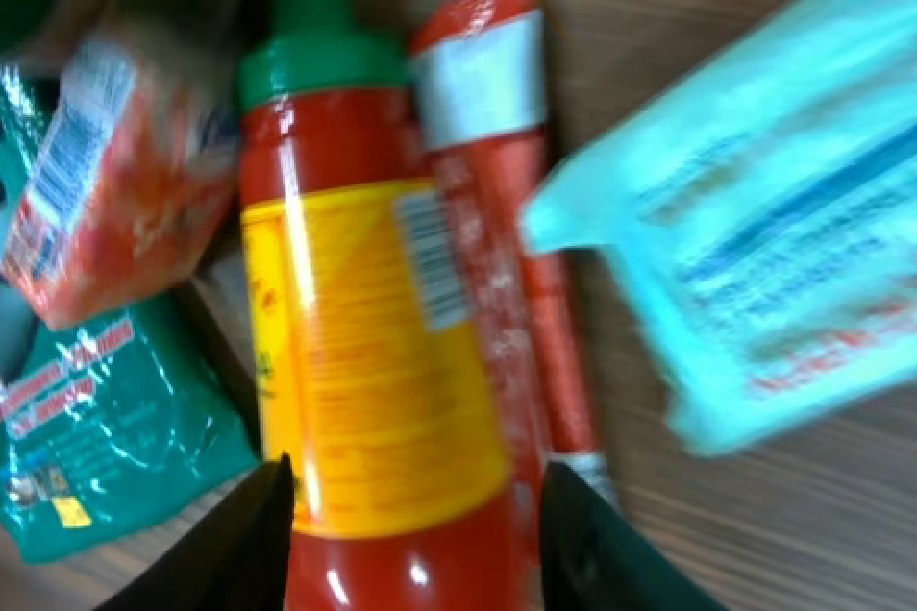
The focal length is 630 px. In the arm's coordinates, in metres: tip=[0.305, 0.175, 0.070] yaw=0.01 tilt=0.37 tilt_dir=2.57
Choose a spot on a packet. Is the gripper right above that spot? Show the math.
Packet: pixel (802, 204)
Spot straight below the gripper: (491, 359)
Gap right in the image ≈ 0.058 m
Gap up in the image ≈ 0.040 m
Image right, in the arm's axes = (cos(yaw), sin(yaw)) = (cos(0.01), sin(0.01)) = (1.000, 0.010)
Image up, in the arm's axes = (-sin(yaw), cos(yaw)) = (-0.010, 1.000)
Move = gap right · image right + gap up · image up = 0.058 · (1.000, 0.010) + 0.040 · (-0.010, 1.000) = (0.058, 0.041) m
New position = tip + move = (0.305, 0.175) + (0.058, 0.041) = (0.363, 0.216) m
Distance to move = √(0.058² + 0.041²) = 0.071 m
Lined up (within 0.02 m)? 0.071 ≥ 0.02, so no
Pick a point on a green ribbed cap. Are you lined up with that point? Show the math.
Green ribbed cap: pixel (320, 54)
Spot straight below the gripper: (491, 359)
Gap right in the image ≈ -0.037 m
Gap up in the image ≈ 0.069 m
Image right, in the arm's axes = (cos(yaw), sin(yaw)) = (cos(0.01), sin(0.01)) = (1.000, 0.010)
Image up, in the arm's axes = (-sin(yaw), cos(yaw)) = (-0.010, 1.000)
Move = gap right · image right + gap up · image up = -0.037 · (1.000, 0.010) + 0.069 · (-0.010, 1.000) = (-0.038, 0.069) m
New position = tip + move = (0.305, 0.175) + (-0.038, 0.069) = (0.267, 0.244) m
Distance to move = √((-0.038)² + 0.069²) = 0.079 m
Lined up (within 0.02 m)? 0.079 ≥ 0.02, so no
